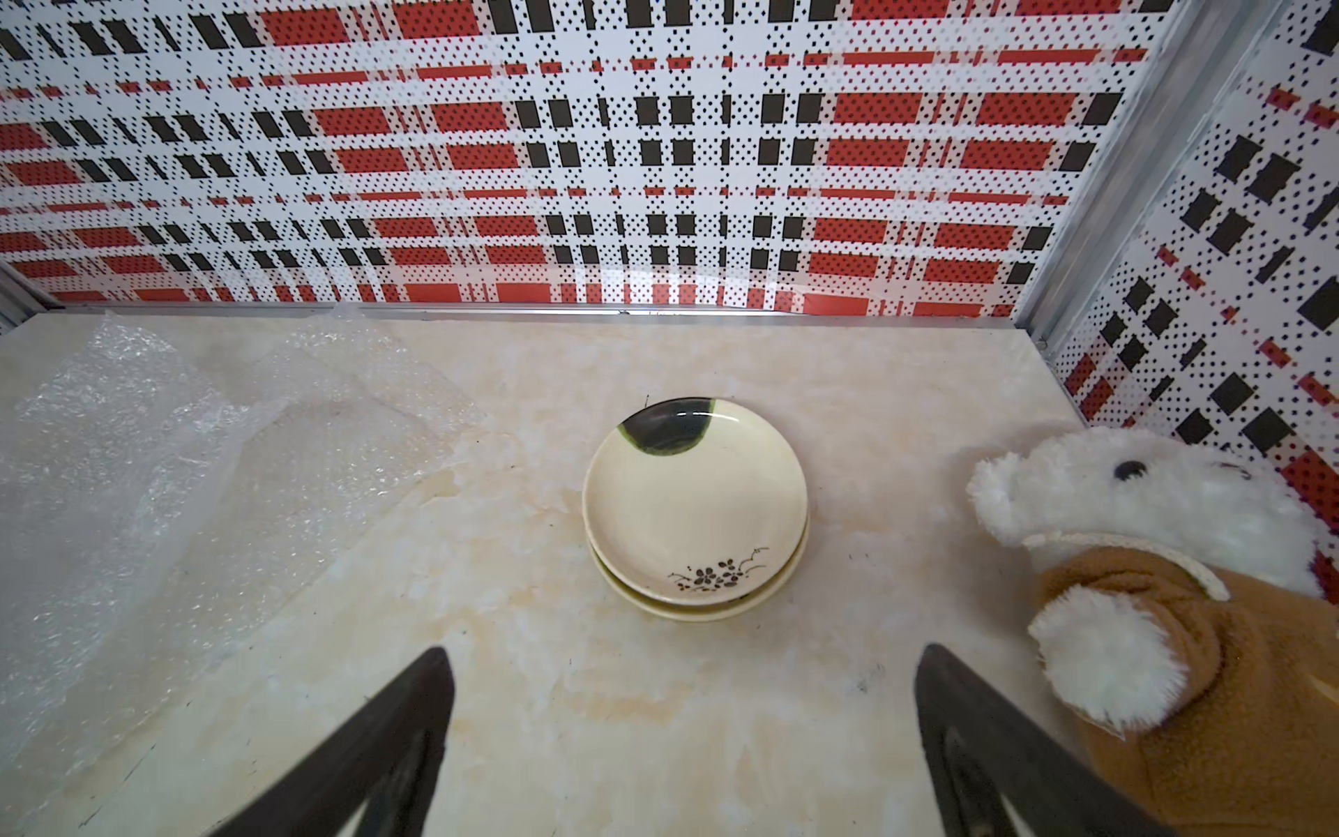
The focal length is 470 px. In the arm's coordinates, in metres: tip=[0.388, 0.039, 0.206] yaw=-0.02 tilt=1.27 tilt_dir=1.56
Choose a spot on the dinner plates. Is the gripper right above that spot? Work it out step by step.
Dinner plates: at (694, 506)
Where the gripper would land: (689, 828)
Offset right in the image ~ 0.008 m
Offset up in the image ~ 0.167 m
Image right, in the arm's axes = (cos(yaw), sin(yaw)) = (cos(-0.02), sin(-0.02)) = (1.000, -0.020)
Image up, in the arm's axes = (-sin(yaw), cos(yaw)) = (0.020, 1.000)
Move = offset right * image right + offset up * image up = 0.008 * (1.000, -0.020) + 0.167 * (0.020, 1.000) = (0.011, 0.167) m
New position = tip + move = (0.388, 0.039) + (0.011, 0.167) = (0.399, 0.206) m
Length of the move = sqrt(0.011**2 + 0.167**2) = 0.167 m
Lined up (within 0.02 m)? 0.167 >= 0.02, so no
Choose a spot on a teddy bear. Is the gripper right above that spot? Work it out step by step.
Teddy bear: at (1158, 521)
Where the gripper would land: (689, 828)
Offset right in the image ~ 0.228 m
Offset up in the image ~ 0.095 m
Image right, in the arm's axes = (cos(yaw), sin(yaw)) = (cos(-0.02), sin(-0.02)) = (1.000, -0.020)
Image up, in the arm's axes = (-sin(yaw), cos(yaw)) = (0.020, 1.000)
Move = offset right * image right + offset up * image up = 0.228 * (1.000, -0.020) + 0.095 * (0.020, 1.000) = (0.230, 0.090) m
New position = tip + move = (0.388, 0.039) + (0.230, 0.090) = (0.618, 0.129) m
Length of the move = sqrt(0.230**2 + 0.090**2) = 0.247 m
Lined up (within 0.02 m)? 0.247 >= 0.02, so no
